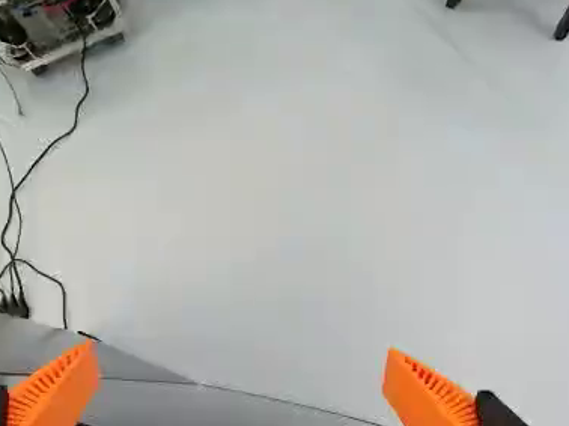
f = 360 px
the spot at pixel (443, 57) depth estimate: 129.1 cm
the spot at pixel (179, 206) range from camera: 112.7 cm
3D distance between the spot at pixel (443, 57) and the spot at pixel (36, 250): 144.5 cm
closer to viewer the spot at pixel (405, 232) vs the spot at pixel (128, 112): The spot at pixel (405, 232)
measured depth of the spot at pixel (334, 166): 114.7 cm
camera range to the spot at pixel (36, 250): 109.9 cm
